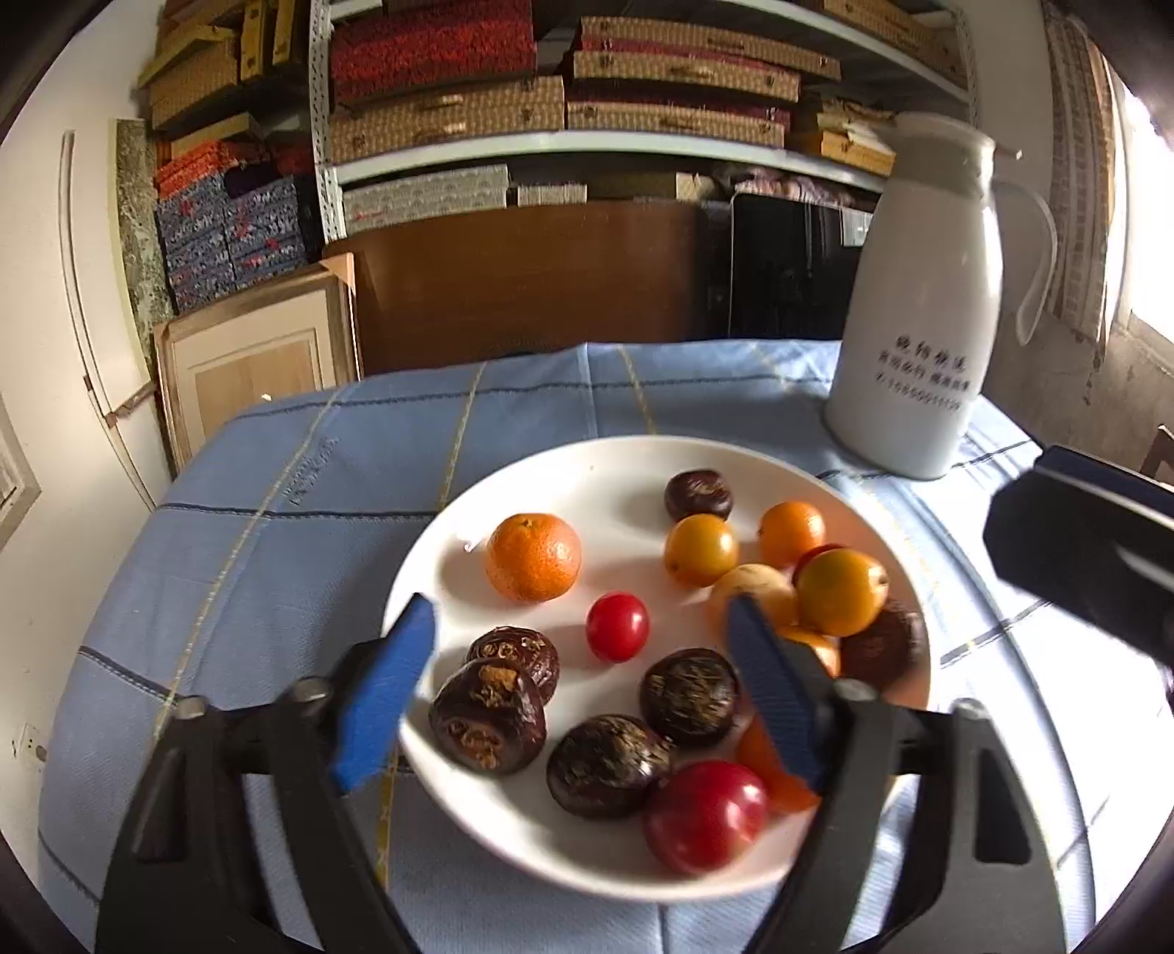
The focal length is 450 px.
### The orange fruit located at (532, 555): how wide?
0.045 m.

### I want the one farther from the camera, the red round fruit located at (706, 813) or the orange fruit located at (532, 555).
The orange fruit.

